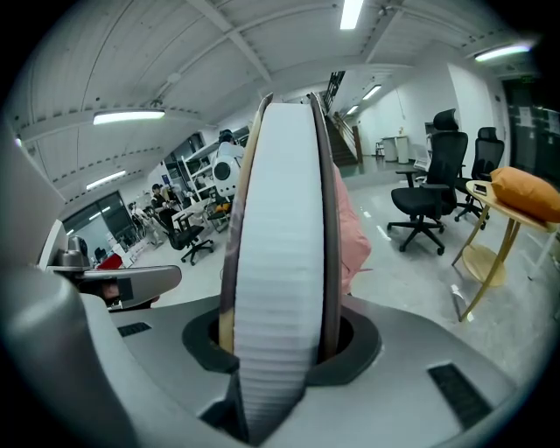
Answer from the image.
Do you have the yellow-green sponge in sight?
no
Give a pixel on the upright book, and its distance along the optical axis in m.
<277, 236>, 0.060 m
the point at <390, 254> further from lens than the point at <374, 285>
yes
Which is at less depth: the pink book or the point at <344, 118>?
This photo doesn't show any pink book.
